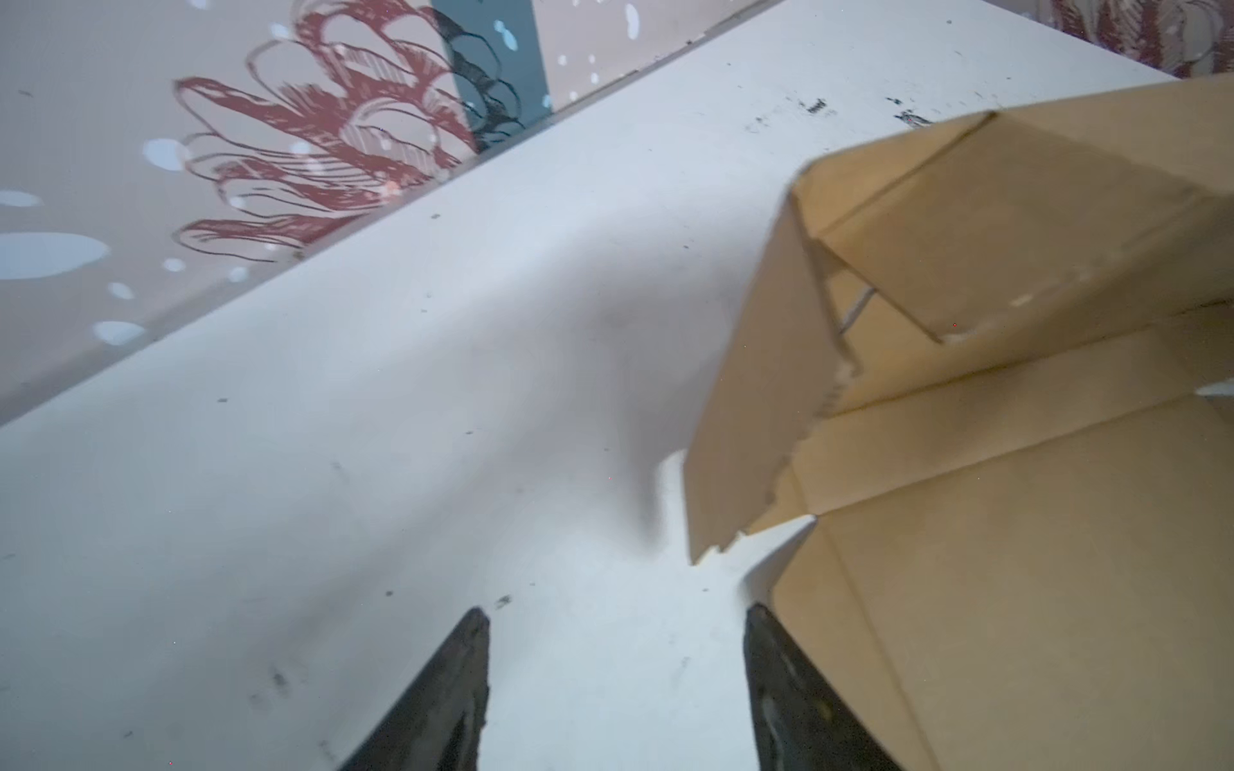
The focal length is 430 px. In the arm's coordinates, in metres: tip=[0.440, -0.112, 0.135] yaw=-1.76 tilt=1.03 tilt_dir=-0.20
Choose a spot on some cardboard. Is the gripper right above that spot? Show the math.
Cardboard: at (970, 633)
Going straight down, the gripper lands at: (609, 645)
Error right in the image ≈ 0.168 m
Error up in the image ≈ 0.004 m
Image right, in the arm's axes = (cos(yaw), sin(yaw)) = (cos(-1.76), sin(-1.76)) = (-0.188, -0.982)
Image up, in the arm's axes = (-sin(yaw), cos(yaw)) = (0.982, -0.188)
Move = error right × image right + error up × image up = 0.168 × (-0.188, -0.982) + 0.004 × (0.982, -0.188) = (-0.028, -0.166) m
Target = tip + move = (0.440, -0.112) + (-0.028, -0.166) = (0.412, -0.278) m
Length of the move = √((-0.028)² + (-0.166)²) = 0.168 m
Lined up (within 0.02 m)? 0.168 ≥ 0.02, so no
